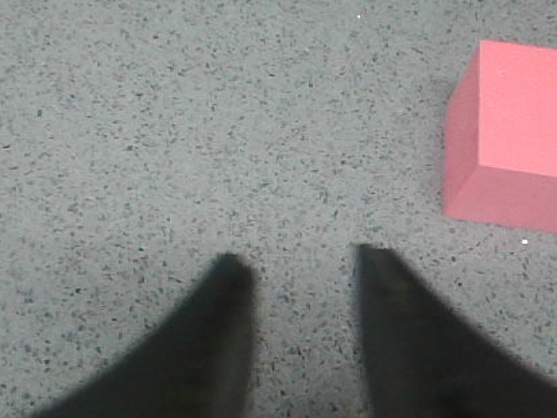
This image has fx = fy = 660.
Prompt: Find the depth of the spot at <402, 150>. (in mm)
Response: 324 mm from the camera.

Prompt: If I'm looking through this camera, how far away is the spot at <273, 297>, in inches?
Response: Depth: 11.7 in.

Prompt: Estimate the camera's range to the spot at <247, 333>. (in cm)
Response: The spot at <247, 333> sits about 10.7 cm away.

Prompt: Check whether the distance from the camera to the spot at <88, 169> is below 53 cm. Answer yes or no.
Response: Yes

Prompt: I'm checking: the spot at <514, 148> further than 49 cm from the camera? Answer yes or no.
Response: No

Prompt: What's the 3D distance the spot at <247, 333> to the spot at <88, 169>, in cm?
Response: It comes to 23.1 cm.

